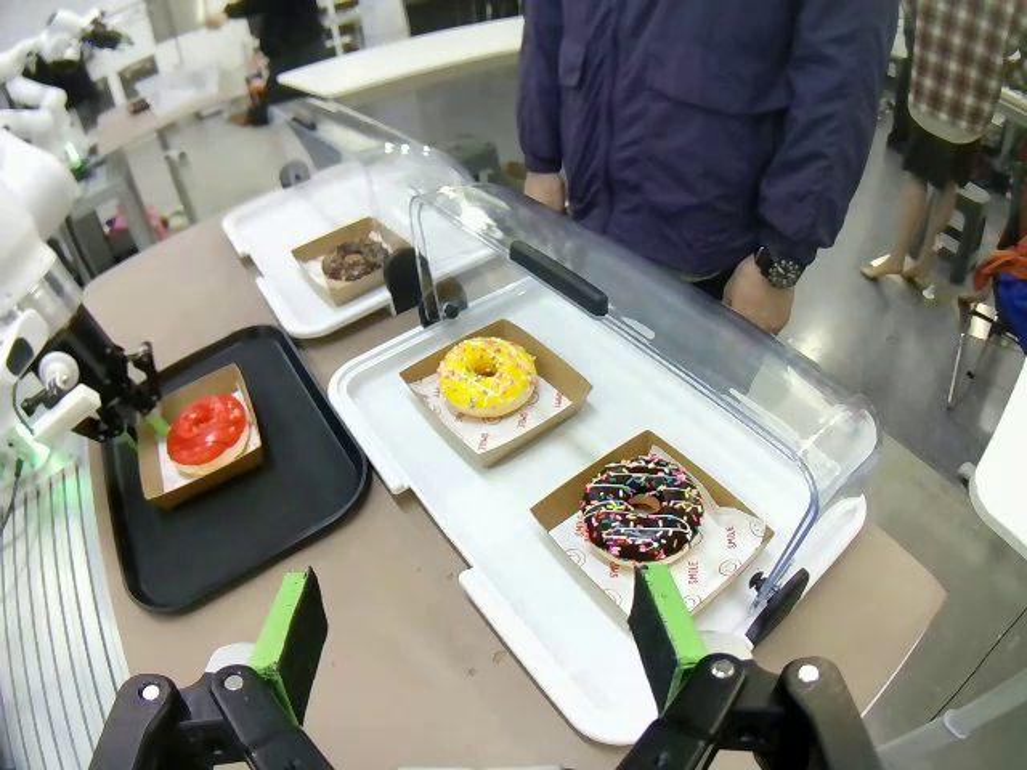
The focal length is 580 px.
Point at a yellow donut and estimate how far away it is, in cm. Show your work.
Location: (487, 376)
Endpoints: (438, 376), (536, 376)
Size in pixels = 536 - 438 = 98 px
Real size ~ 8.8 cm
Distance from the camera = focal length * real size / size in pixels = 580 * 8.8 / 98 = 52.1 cm
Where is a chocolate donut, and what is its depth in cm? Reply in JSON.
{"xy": [639, 509], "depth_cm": 41.0}
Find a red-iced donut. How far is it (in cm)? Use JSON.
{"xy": [209, 437], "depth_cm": 50.2}
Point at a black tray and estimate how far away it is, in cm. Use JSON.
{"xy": [183, 554], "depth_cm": 45.3}
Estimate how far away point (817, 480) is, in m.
0.26
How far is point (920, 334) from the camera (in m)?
1.75
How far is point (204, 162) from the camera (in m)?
2.35
